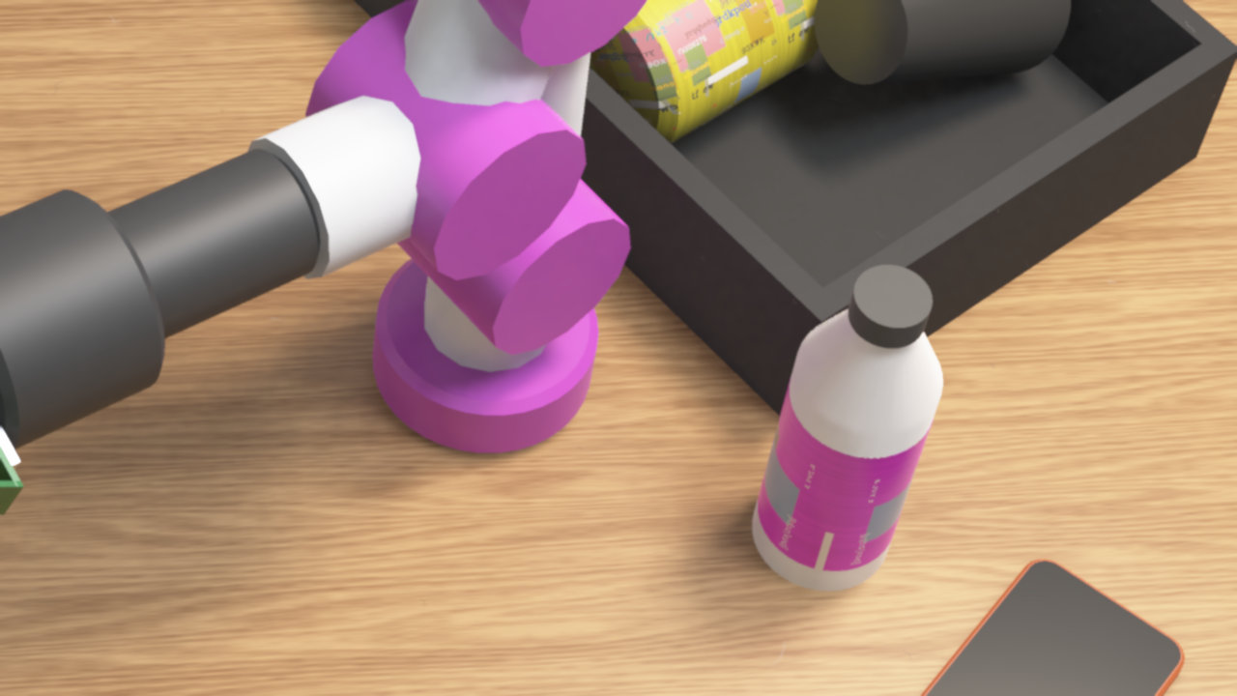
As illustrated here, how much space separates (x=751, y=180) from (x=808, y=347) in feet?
0.70

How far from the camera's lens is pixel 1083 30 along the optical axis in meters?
1.47

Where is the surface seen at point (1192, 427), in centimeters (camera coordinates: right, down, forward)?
(24.9, 3.5, 137.7)

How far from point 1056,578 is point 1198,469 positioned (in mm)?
97

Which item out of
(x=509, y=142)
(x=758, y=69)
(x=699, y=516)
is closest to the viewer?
(x=509, y=142)

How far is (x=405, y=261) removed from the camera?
1380mm

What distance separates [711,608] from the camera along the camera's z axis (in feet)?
4.24

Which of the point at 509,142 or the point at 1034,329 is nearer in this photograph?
the point at 509,142

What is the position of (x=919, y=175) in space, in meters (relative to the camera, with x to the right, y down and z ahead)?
(0.137, -0.078, 1.442)

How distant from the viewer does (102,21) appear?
1.44 metres

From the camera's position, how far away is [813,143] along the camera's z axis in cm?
144.6

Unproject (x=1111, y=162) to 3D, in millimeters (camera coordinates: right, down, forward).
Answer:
(218, -82, 1399)

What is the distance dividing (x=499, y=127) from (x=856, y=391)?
0.599 ft

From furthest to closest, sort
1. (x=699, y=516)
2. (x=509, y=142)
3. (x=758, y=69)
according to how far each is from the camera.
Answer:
(x=758, y=69) > (x=699, y=516) > (x=509, y=142)

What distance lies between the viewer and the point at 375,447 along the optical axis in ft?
4.33

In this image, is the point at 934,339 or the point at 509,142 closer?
the point at 509,142

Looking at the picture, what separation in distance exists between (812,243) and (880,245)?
0.03 metres

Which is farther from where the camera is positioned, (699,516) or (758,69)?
(758,69)

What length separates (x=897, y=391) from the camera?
1.21m

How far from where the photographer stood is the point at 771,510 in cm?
128.5

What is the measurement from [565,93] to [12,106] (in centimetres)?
34.0

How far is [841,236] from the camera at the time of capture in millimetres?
1414

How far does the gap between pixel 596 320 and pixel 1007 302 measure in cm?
19.6
